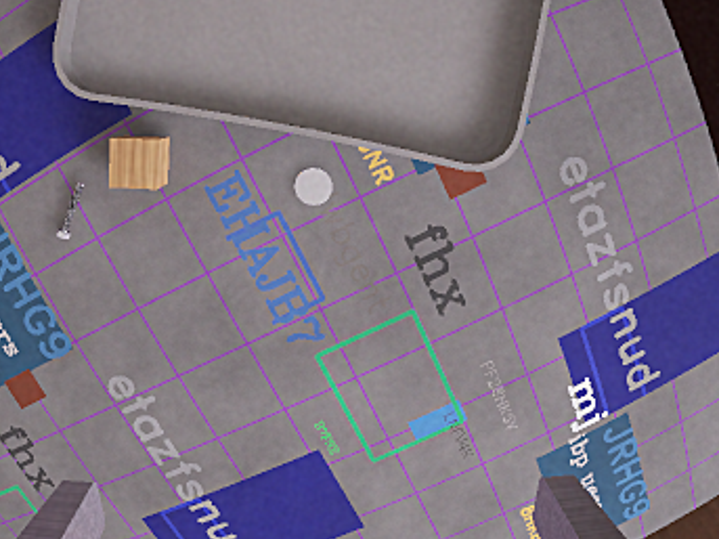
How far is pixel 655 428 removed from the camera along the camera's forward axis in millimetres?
423

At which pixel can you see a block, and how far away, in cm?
(139, 162), 32.0 cm

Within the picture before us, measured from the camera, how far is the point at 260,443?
0.40 metres

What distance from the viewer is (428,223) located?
0.37 meters

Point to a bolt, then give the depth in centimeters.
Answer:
(70,212), 34.5 centimeters

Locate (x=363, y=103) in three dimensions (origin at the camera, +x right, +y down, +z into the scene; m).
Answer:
(0.003, -0.096, 0.346)

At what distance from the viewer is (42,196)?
34.6 cm

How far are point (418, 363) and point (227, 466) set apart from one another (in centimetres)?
15.0

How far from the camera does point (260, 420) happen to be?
0.40m

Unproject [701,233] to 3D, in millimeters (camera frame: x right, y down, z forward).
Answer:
(241, -26, 385)

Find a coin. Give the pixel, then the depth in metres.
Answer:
(313,185), 0.357 metres

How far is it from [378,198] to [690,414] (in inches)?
11.73

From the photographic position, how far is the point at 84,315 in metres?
0.37

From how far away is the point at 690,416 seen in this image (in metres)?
0.42

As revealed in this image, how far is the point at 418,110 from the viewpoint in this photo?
13.74 inches
